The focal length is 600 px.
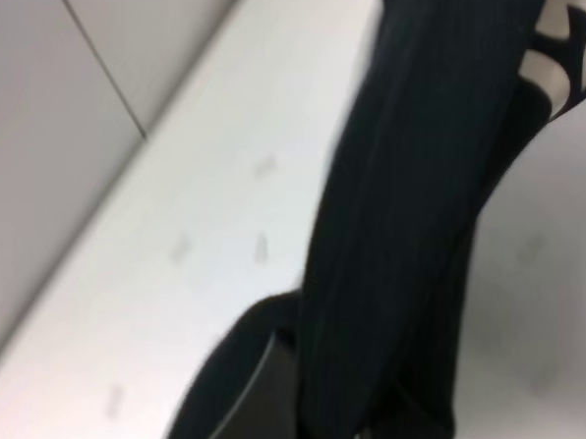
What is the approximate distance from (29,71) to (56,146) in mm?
84

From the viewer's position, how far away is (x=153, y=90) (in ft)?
2.346

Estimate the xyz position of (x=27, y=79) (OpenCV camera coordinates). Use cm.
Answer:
(-24.0, -12.7, 54.2)

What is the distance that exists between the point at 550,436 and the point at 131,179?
0.493 meters

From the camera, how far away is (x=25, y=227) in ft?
1.946

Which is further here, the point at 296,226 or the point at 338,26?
the point at 338,26

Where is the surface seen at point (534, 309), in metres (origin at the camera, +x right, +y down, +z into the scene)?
(0.206, 0.077, 0.517)

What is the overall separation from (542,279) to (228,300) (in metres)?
0.285

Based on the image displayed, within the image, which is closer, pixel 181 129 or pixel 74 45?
pixel 74 45

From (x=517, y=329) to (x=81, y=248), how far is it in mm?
447

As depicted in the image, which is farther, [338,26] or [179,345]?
[338,26]

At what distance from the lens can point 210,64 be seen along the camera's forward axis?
0.769 meters

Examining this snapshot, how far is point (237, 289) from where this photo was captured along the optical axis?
58.3 cm

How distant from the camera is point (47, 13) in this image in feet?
1.774

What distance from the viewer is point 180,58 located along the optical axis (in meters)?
0.745

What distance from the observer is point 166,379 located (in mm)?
547

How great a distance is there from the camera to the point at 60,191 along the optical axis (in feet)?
2.040

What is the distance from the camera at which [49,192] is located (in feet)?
2.000

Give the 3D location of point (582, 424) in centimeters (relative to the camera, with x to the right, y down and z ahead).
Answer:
(22.1, 15.7, 46.3)

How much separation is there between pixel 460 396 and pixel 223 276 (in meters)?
0.245

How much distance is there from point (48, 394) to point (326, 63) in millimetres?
475
